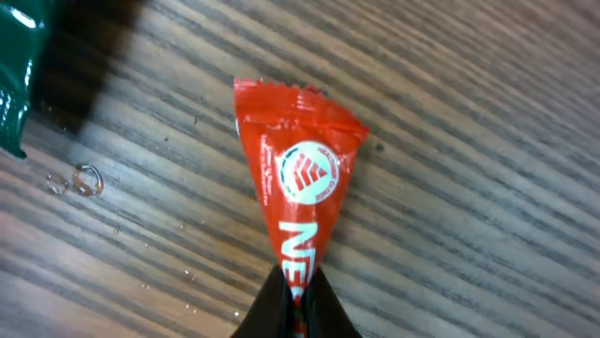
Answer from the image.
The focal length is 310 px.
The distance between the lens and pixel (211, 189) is 91 mm.
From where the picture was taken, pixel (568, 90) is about 79 mm away.
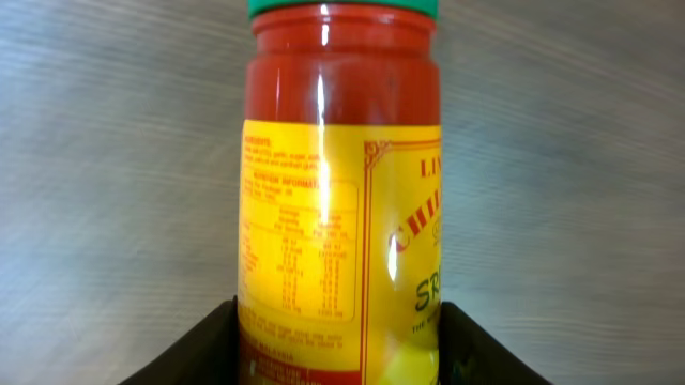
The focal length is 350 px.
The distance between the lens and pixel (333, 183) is 68 mm.
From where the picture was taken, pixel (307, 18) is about 67 mm away.
